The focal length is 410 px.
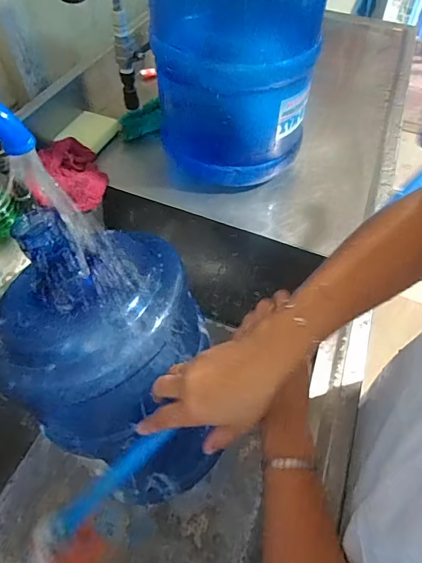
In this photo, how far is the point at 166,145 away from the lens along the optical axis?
0.718 meters

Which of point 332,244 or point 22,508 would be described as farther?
point 22,508

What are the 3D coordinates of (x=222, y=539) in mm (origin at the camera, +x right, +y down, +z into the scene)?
(25, 409, 757)

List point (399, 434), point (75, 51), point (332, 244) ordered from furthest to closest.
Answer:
1. point (75, 51)
2. point (332, 244)
3. point (399, 434)

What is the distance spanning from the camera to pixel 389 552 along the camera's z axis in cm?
25.0

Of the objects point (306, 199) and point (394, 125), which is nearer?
point (306, 199)

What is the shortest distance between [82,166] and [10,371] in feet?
1.178

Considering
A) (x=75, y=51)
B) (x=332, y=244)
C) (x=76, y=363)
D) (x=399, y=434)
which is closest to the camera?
(x=399, y=434)

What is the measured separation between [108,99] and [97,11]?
18.1 cm

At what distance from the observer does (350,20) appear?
3.381 feet

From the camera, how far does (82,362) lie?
0.465 meters

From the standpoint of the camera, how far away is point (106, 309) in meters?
0.477

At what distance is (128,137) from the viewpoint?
752 millimetres

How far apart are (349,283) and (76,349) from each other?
0.296 m

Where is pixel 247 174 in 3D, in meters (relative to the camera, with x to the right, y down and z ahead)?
(0.062, -0.185, 0.650)

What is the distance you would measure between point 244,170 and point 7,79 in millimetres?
472

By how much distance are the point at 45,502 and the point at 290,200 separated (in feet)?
2.179

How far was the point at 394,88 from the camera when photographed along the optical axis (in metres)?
0.842

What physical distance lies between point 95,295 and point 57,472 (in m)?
0.469

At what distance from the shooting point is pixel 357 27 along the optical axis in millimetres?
1012

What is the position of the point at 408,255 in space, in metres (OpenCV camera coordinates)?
(0.185, -0.028, 0.367)

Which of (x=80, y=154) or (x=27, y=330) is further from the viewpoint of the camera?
(x=80, y=154)

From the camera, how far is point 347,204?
26.85 inches
